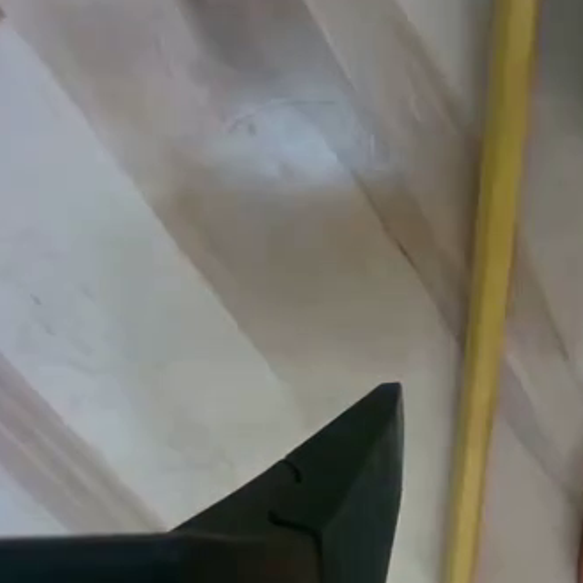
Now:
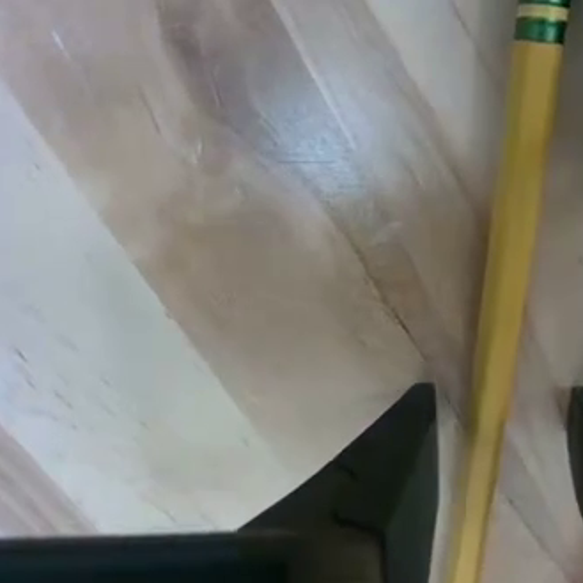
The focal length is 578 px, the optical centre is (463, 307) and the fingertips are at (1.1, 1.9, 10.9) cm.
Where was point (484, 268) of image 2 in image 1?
[476, 195]
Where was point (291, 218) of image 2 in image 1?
[297, 156]
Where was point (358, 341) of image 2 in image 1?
[365, 270]
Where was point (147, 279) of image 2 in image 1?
[162, 219]
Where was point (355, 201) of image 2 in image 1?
[357, 136]
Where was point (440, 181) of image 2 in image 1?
[434, 115]
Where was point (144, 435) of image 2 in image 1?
[164, 378]
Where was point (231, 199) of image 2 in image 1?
[240, 139]
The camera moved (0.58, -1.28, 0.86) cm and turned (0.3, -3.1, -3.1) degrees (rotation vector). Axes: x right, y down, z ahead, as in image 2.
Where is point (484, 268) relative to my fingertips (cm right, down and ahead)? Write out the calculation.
Match in image 1: (476, 195)
Lens distortion: small
With the camera's turn undone = (476, 195) rotated by (-0.3, 3.1, 3.1) degrees = (513, 200)
Parallax in y = 200 − 268 = -68 px
Pixels from centre = 200 − 307 = -107 px
Depth = (focal length × move down − pixels from centre × move ahead) ÷ parallax = (578 × (-1.28) − (-107) × 0.86) ÷ (-68) = (-739.84 − (-92.02)) ÷ (-68) = -647.82 ÷ (-68) = 9.5 cm
Right of the camera = (x − centre x) × depth ÷ focal length = (484 − 463) × 9.5 ÷ 578 = 0.3 cm
Down from the camera = (y − centre y) × depth ÷ focal length = (268 − 307) × 9.5 ÷ 578 = -0.6 cm
Offset = (right, down, depth) − fingertips = (0.3, -0.6, 9.5) − (1.1, 1.9, 10.9) = (-0.8, -2.5, -1.4) cm
Between the fingers? no
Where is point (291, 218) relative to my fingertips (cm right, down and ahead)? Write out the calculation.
Match in image 1: (297, 156)
Lens distortion: small
With the camera's turn undone = (297, 156) rotated by (-0.3, 3.1, 3.1) degrees = (339, 153)
Parallax in y = 153 − 218 = -65 px
Pixels from centre = 153 − 307 = -154 px
Depth = (focal length × move down − pixels from centre × move ahead) ÷ parallax = (578 × (-1.28) − (-154) × 0.86) ÷ (-65) = (-739.84 − (-132.44)) ÷ (-65) = -607.4 ÷ (-65) = 9.3 cm
Right of the camera = (x − centre x) × depth ÷ focal length = (291 − 463) × 9.3 ÷ 578 = -2.8 cm
Down from the camera = (y − centre y) × depth ÷ focal length = (218 − 307) × 9.3 ÷ 578 = -1.4 cm
Offset = (right, down, depth) − fingertips = (-2.8, -1.4, 9.3) − (1.1, 1.9, 10.9) = (-3.9, -3.3, -1.6) cm
Between the fingers? no
